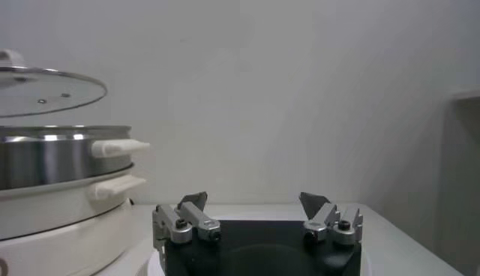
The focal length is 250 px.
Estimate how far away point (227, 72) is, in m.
0.67
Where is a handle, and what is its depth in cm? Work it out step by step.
Pixel: (107, 148)
Edges: (91, 149), (149, 146)
Apparent span = √((149 − 91)² + (149 − 146)²) = 58 px
True span ≈ 8.7 cm
Distance from the camera = focal length × true span ÷ apparent span = 250 × 8.7 ÷ 58 = 37.5 cm
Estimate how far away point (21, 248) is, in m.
0.29
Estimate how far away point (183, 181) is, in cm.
69.6
